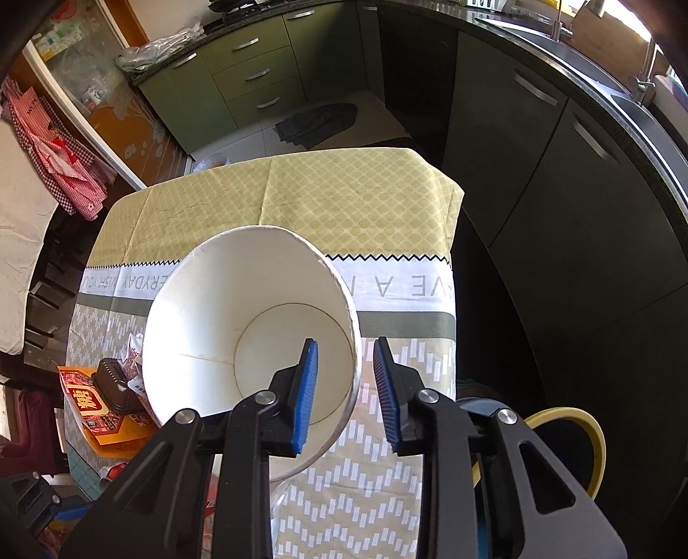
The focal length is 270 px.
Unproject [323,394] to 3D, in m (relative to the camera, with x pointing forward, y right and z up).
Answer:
(0.194, -0.014, -0.086)

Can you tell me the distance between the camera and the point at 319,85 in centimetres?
128.9

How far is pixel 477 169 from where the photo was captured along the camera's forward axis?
74.2cm

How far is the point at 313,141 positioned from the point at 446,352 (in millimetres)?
1449

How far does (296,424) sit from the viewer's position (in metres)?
0.072

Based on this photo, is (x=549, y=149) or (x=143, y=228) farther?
(x=549, y=149)

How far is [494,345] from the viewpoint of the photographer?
2.603 feet

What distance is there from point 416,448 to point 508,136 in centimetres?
75.1

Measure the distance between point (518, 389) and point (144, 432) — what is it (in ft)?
3.284

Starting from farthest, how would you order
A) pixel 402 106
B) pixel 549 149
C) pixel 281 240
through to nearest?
pixel 402 106 > pixel 549 149 > pixel 281 240

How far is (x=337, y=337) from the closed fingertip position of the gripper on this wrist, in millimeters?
84

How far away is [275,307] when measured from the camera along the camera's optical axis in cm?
22.2

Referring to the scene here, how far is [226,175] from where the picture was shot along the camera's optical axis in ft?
1.051

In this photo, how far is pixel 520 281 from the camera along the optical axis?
2.355 feet

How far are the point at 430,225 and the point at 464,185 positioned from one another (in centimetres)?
79.7

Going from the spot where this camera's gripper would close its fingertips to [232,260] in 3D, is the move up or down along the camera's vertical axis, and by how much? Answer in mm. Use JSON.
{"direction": "up", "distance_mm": 51}

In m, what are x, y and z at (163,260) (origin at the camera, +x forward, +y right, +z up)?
(0.286, -0.229, 0.030)

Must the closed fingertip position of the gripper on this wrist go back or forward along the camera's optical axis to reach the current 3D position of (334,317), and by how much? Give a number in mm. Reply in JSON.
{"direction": "forward", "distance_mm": 83}

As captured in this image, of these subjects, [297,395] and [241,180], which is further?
[241,180]

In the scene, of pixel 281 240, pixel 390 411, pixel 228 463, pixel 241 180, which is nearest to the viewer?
pixel 228 463

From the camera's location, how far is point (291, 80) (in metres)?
1.205

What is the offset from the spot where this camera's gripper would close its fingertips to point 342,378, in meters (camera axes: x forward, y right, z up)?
(0.067, 0.000, -0.037)

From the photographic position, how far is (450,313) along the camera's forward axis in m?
0.214

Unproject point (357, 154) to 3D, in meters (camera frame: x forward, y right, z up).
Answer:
(0.293, 0.020, 0.155)

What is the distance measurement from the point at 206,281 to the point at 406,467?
206 millimetres

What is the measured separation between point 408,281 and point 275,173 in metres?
0.208

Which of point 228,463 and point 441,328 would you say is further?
point 441,328
